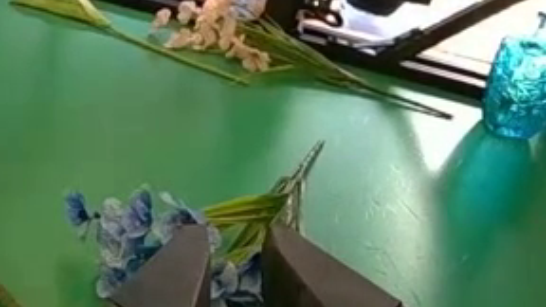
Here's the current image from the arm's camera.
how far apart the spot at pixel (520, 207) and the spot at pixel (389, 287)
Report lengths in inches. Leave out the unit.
8.6
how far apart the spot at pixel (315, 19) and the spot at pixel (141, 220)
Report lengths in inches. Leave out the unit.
22.2
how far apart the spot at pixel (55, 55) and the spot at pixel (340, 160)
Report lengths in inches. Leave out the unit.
11.5
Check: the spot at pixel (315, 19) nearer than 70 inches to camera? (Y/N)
Y
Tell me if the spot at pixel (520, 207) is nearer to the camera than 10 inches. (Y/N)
N
